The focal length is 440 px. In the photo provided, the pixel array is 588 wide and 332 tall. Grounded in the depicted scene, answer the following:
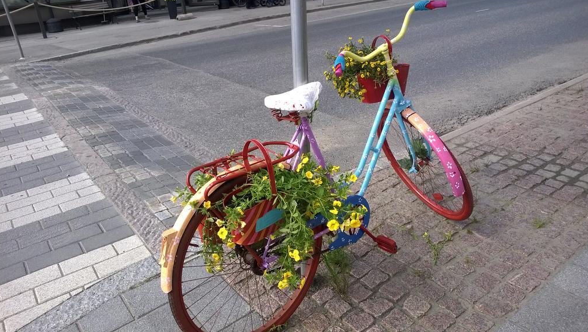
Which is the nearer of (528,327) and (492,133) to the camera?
(528,327)

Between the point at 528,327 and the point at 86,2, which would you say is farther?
the point at 86,2

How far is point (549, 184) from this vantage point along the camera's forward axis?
391cm

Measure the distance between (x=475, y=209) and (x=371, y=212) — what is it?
2.78 feet

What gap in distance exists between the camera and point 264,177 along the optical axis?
7.32 feet

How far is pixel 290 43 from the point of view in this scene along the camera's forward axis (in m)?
11.4

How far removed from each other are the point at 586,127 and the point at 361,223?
12.9 feet

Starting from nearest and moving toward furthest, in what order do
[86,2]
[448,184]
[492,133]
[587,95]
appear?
[448,184]
[492,133]
[587,95]
[86,2]

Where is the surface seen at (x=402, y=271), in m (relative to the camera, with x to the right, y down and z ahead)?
(0.73, 0.70, 2.94)

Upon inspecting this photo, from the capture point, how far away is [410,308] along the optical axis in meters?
2.62

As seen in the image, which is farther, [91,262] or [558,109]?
[558,109]

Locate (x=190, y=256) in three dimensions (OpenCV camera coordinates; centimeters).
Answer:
(-74, 64, 313)

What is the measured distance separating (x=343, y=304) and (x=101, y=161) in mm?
3351

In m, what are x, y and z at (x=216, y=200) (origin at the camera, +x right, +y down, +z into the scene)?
(-0.40, 0.17, 2.25)

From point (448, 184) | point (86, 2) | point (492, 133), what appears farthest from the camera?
point (86, 2)

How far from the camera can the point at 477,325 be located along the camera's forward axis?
2482mm

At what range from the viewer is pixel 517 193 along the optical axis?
3.81m

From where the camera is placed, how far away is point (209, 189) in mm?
2190

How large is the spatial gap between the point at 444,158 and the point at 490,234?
2.58 ft

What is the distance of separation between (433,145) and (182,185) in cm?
242

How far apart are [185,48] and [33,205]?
826 cm

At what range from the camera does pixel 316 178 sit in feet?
7.67

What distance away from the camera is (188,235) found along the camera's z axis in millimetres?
2212
